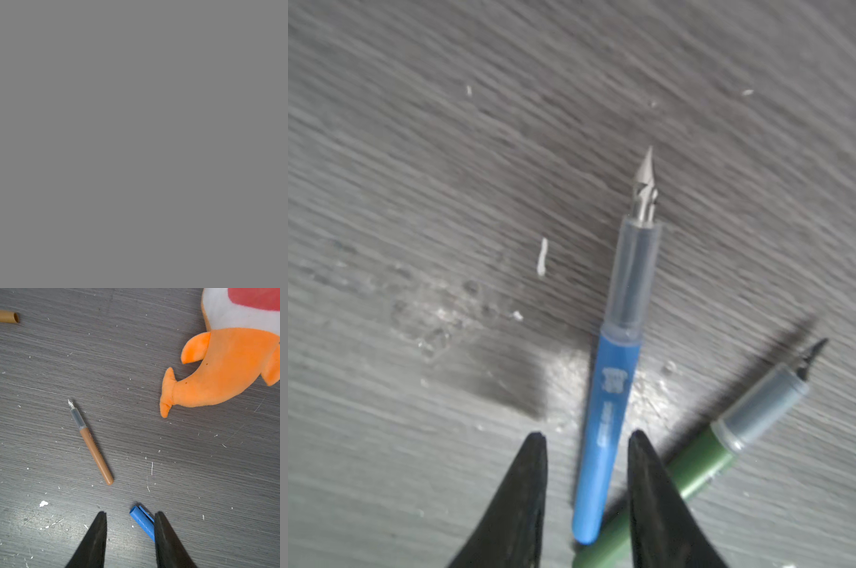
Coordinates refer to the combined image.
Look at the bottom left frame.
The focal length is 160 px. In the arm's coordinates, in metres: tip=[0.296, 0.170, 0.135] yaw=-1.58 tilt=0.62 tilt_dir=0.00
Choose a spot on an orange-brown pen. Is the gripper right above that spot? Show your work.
Orange-brown pen: at (96, 452)
Where the gripper would land: (131, 483)
Offset right in the image ≈ -0.047 m
Offset up in the image ≈ 0.039 m
Image right, in the arm's axes = (cos(yaw), sin(yaw)) = (cos(-1.58), sin(-1.58)) = (-0.009, -1.000)
Image up, in the arm's axes = (-sin(yaw), cos(yaw)) = (1.000, -0.009)
Move = offset right × image right + offset up × image up = -0.047 × (-0.009, -1.000) + 0.039 × (1.000, -0.009) = (0.039, 0.047) m
Target = tip + move = (0.296, 0.170) + (0.039, 0.047) = (0.335, 0.217) m
Length of the move = √(0.039² + 0.047²) = 0.061 m
Lined up (within 0.02 m)? 0.061 ≥ 0.02, so no
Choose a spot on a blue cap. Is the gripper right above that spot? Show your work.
Blue cap: at (143, 522)
Where the gripper would land: (131, 483)
Offset right in the image ≈ 0.015 m
Offset up in the image ≈ -0.045 m
Image right, in the arm's axes = (cos(yaw), sin(yaw)) = (cos(-1.58), sin(-1.58)) = (-0.009, -1.000)
Image up, in the arm's axes = (-sin(yaw), cos(yaw)) = (1.000, -0.009)
Move = offset right × image right + offset up × image up = 0.015 × (-0.009, -1.000) + (-0.045) × (1.000, -0.009) = (-0.045, -0.015) m
Target = tip + move = (0.296, 0.170) + (-0.045, -0.015) = (0.251, 0.155) m
Length of the move = √((-0.045)² + (-0.015)²) = 0.047 m
Lined up (within 0.02 m)? 0.047 ≥ 0.02, so no
